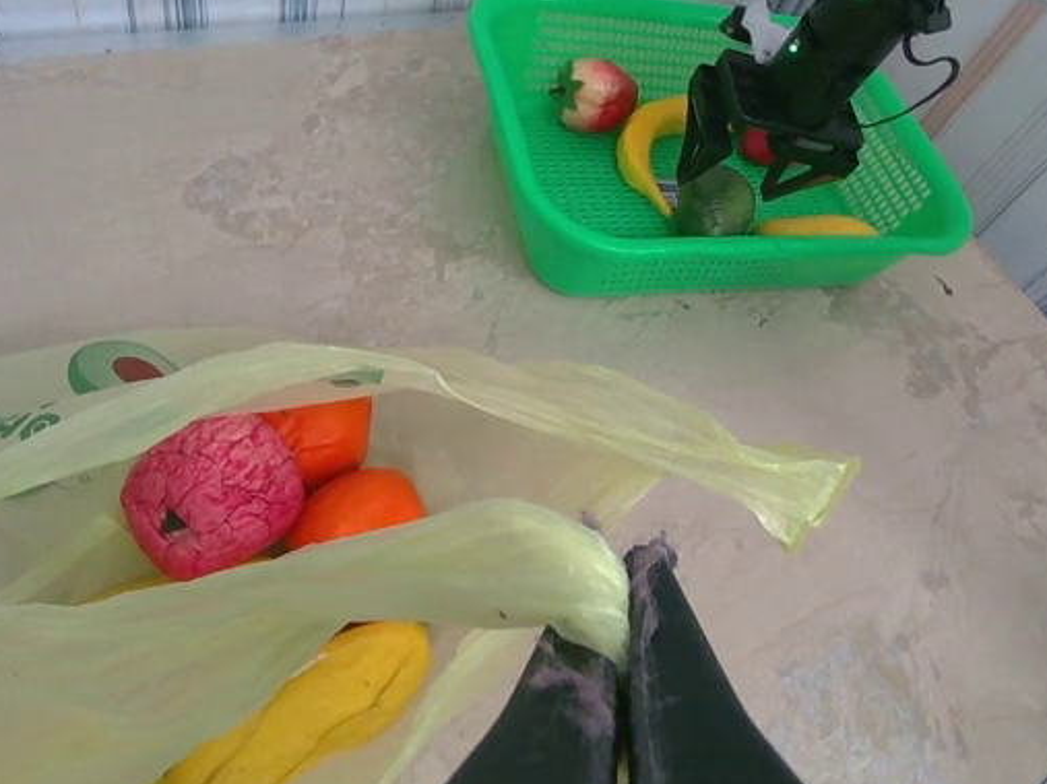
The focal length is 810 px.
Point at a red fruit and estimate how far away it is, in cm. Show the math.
Position in the image: (595, 91)
Opposite edges: (554, 94), (637, 94)
Size in the image = 637 − 554 = 83 px
Physical size ≈ 6.6 cm
Distance = focal length × physical size ÷ size in the image = 810 × 6.6 ÷ 83 = 64.4 cm
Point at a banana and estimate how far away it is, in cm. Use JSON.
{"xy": [659, 118], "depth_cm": 66.4}
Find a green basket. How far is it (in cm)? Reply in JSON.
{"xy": [595, 240], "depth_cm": 48.0}
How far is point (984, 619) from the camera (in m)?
0.529
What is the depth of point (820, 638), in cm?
48.2
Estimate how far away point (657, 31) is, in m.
0.663
